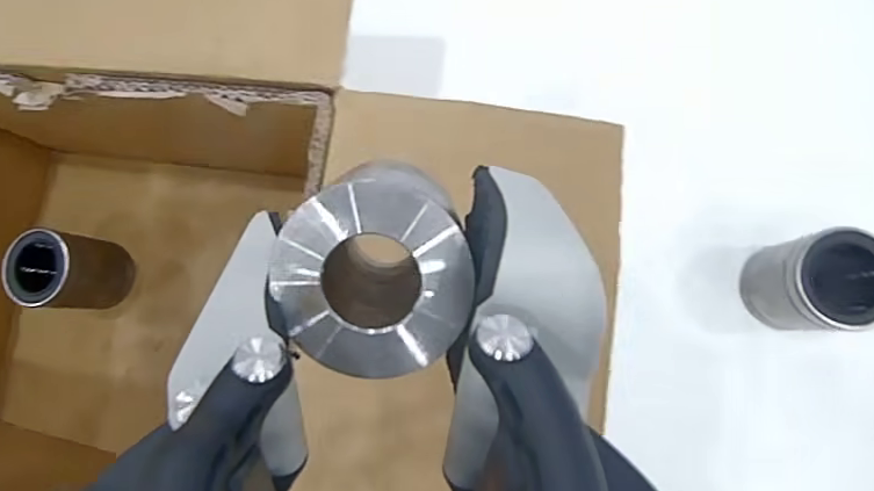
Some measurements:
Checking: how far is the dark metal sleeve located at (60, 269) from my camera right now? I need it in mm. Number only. 347
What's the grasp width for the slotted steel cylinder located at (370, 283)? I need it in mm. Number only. 34
